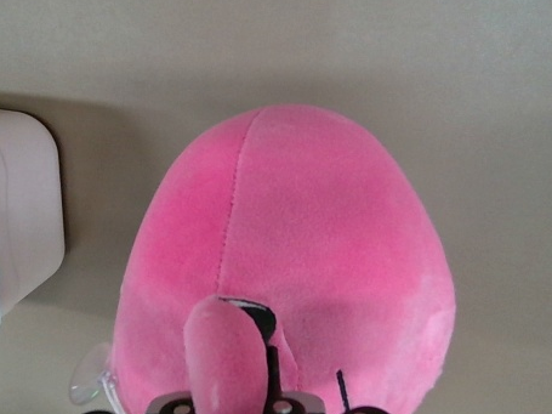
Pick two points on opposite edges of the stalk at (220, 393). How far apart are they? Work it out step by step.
True span ≈ 1.8 cm
Endpoints: (192, 395), (267, 390)
Span in the image = √((267 - 192)² + (395 - 390)²) = 75 px
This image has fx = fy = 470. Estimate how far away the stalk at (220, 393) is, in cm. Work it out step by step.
Distance from the camera = focal length · true span / span in the image = 470 · 1.8 / 75 = 11.3 cm
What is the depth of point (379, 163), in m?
0.193
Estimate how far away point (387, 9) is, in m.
0.390
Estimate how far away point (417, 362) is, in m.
0.176
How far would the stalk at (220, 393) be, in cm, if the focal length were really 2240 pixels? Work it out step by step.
Distance from the camera = focal length · true span / span in the image = 2240 · 1.8 / 75 = 53.8 cm
